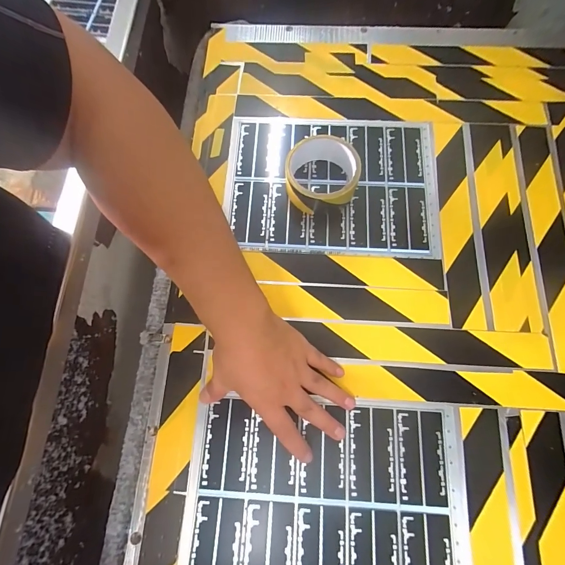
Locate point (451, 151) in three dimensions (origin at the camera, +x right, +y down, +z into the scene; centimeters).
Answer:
(23.1, -17.9, 45.0)

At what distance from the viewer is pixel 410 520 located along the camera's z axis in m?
0.327

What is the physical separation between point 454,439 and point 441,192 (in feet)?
0.977

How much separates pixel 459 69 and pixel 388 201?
0.248 metres

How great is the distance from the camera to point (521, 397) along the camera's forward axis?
1.177 feet

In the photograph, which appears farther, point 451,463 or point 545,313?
point 545,313

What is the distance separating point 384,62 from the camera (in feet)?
1.623

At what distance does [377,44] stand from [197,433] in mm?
594

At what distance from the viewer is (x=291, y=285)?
0.400 m

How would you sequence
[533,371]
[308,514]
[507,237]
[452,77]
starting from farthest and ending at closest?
[452,77] → [507,237] → [533,371] → [308,514]

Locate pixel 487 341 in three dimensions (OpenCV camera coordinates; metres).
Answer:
(0.234, 0.067, 0.377)

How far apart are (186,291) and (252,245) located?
0.526 feet

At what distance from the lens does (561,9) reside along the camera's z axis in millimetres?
657

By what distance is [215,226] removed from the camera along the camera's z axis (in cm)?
26.6

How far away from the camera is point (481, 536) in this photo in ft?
1.059

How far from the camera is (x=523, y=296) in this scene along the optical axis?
1.276 feet

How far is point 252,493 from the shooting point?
33.6 cm

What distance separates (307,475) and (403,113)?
1.565 feet

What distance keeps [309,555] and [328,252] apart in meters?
0.316

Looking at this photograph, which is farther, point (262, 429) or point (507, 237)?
point (507, 237)

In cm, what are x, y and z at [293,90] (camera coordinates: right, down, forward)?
(1.7, -28.1, 48.4)

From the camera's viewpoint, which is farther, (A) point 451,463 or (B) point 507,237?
(B) point 507,237

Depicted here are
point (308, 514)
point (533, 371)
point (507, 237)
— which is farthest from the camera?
point (507, 237)
